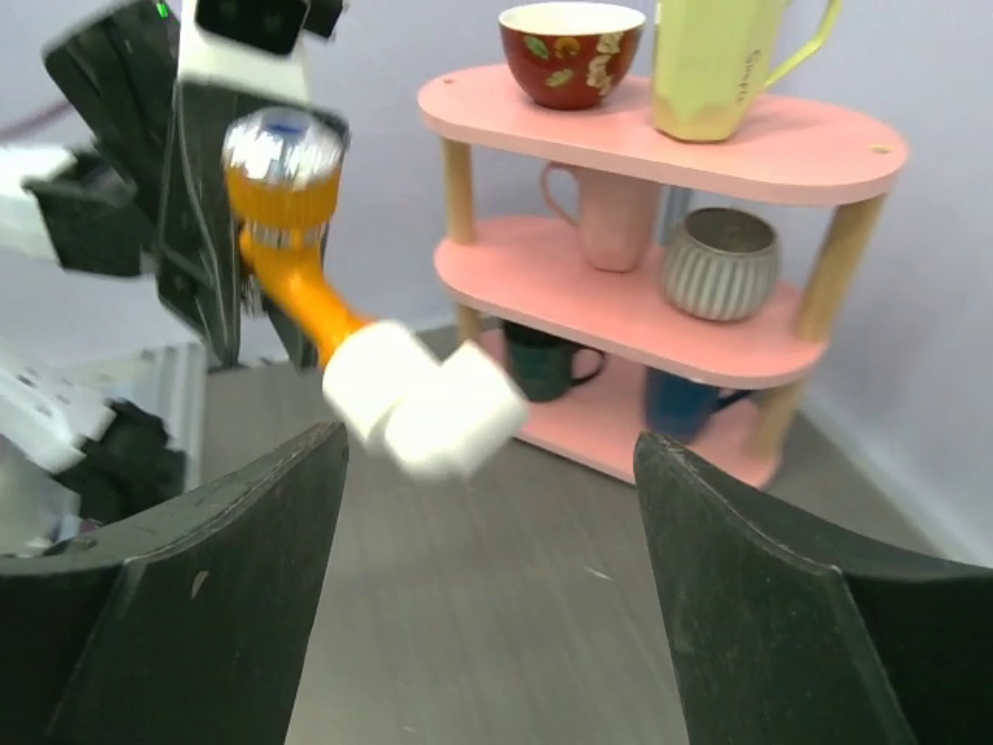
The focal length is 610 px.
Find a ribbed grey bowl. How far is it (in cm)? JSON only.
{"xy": [716, 272], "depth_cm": 50.5}
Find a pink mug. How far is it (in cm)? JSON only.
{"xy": [618, 205], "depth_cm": 55.7}
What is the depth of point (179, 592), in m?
0.075
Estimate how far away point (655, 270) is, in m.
0.616
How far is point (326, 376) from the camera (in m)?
0.209
